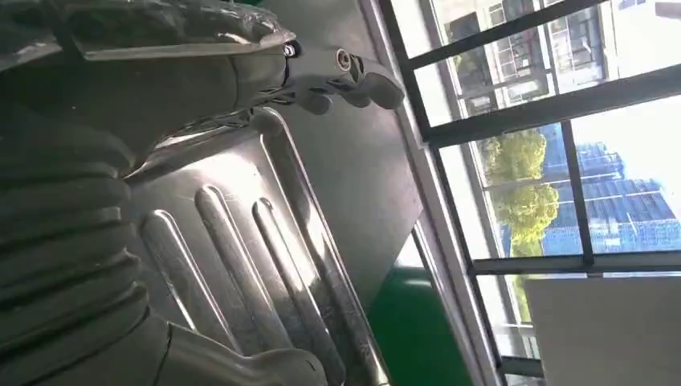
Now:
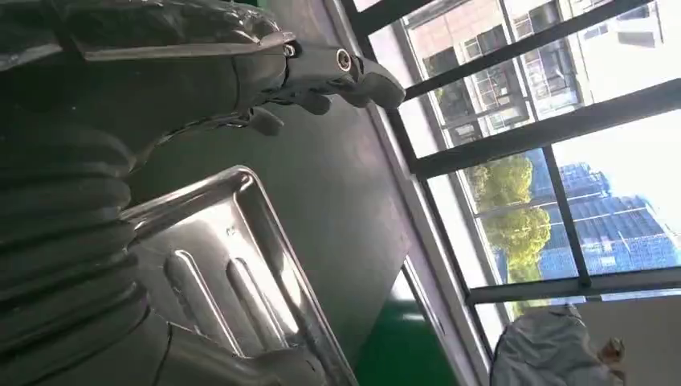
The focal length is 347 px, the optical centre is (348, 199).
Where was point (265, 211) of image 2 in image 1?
[290, 156]
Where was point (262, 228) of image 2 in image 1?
[287, 174]
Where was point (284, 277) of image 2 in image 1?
[306, 223]
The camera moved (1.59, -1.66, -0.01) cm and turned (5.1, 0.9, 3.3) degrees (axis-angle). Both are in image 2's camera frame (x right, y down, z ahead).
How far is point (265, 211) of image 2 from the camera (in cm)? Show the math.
Same point in image 1: (290, 156)
Lens distortion: small
With the camera's turn undone = (290, 156) rotated by (-5.1, -0.9, -3.3) degrees = (283, 191)
Disparity in y = 191 − 211 = -20 px
Pixels from centre = 191 − 199 = -8 px
Depth = (focal length × move down − pixels from centre × move ahead) ÷ disparity = (347 × (-1.66) − (-8) × (-0.01)) ÷ (-20) = (-576.02 − 0.08) ÷ (-20) = -576.1 ÷ (-20) = 28.8 cm
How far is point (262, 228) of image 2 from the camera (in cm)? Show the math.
Same point in image 1: (287, 174)
Lens distortion: small
With the camera's turn undone = (287, 174) rotated by (-5.1, -0.9, -3.3) degrees = (281, 209)
Disparity in x = 281 − 262 = 19 px
Pixels from centre = 281 − 348 = -67 px
Depth = (focal length × move right − pixels from centre × move ahead) ÷ disparity = (347 × 1.59 − (-67) × (-0.01)) ÷ 19 = (551.73 − 0.67) ÷ 19 = 551.06 ÷ 19 = 29.0 cm
